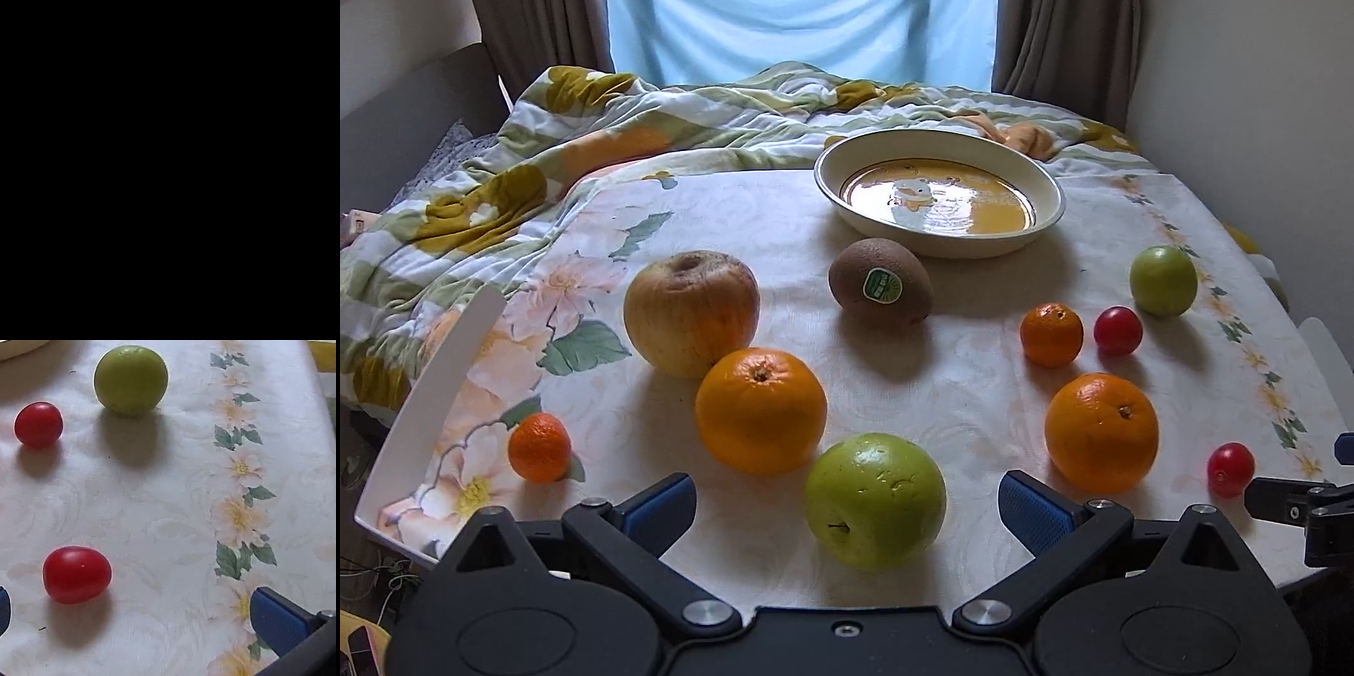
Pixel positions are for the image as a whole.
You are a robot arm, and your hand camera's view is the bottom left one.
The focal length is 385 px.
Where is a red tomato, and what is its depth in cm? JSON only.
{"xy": [76, 575], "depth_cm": 18.3}
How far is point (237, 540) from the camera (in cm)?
21.9
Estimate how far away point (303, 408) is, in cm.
28.1
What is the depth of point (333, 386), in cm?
48.8
